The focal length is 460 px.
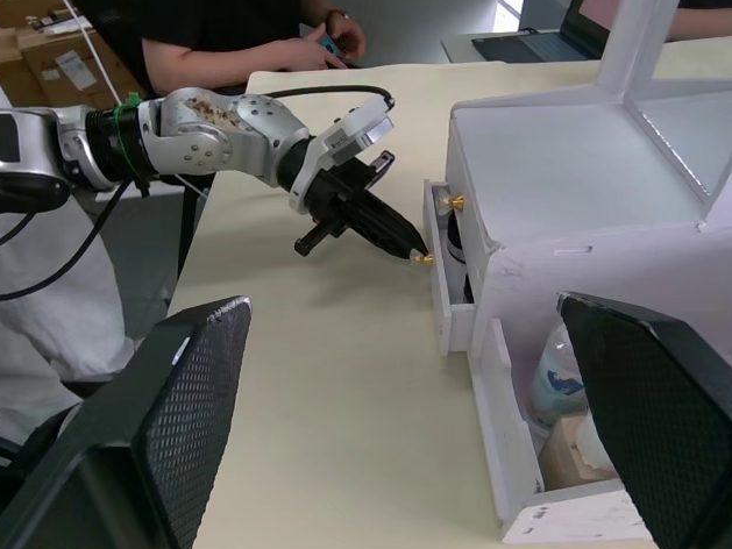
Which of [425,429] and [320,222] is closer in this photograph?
[425,429]

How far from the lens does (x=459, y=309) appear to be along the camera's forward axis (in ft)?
0.966

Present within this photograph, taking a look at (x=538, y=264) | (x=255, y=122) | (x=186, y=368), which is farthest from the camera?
(x=255, y=122)

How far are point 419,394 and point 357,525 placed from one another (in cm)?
9.2

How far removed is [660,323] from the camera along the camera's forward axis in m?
0.074

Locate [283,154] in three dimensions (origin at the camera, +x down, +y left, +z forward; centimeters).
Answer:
(-9.5, 6.5, 35.9)

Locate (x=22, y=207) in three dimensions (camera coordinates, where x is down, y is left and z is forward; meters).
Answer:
(-0.048, 0.247, 0.323)

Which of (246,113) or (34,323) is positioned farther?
(34,323)

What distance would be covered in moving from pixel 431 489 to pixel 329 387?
9.5 cm

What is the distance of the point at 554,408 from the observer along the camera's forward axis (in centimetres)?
25.0

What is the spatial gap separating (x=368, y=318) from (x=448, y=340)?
7.4 centimetres

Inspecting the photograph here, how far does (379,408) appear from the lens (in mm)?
312

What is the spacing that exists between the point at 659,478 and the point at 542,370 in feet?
0.623

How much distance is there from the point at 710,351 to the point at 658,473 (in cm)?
2.1

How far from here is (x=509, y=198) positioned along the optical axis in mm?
269

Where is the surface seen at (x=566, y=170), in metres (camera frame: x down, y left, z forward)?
(-0.065, -0.125, 0.285)

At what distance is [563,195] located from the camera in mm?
266

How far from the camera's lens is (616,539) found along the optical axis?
0.819ft

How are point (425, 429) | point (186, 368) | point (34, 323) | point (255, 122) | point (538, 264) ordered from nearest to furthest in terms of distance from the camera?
point (186, 368) → point (538, 264) → point (425, 429) → point (255, 122) → point (34, 323)

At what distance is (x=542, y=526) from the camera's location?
0.229 m

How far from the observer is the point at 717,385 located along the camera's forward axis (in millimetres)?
63

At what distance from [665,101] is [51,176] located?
1.480 ft

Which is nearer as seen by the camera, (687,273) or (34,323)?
(687,273)
